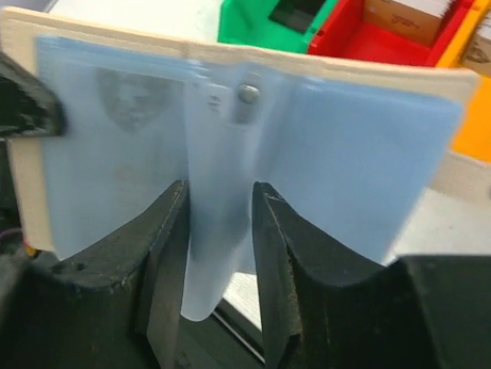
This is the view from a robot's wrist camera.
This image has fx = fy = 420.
Question: Looking down from my wrist, is the green bin seen at [252, 2] off to my left?
A. No
B. Yes
Answer: A. No

Question: Please estimate the fingertips' distance from the pale blue strip seen at [210, 245].
A. 1.6 in
B. 3.3 in
C. 0.8 in
Answer: C. 0.8 in

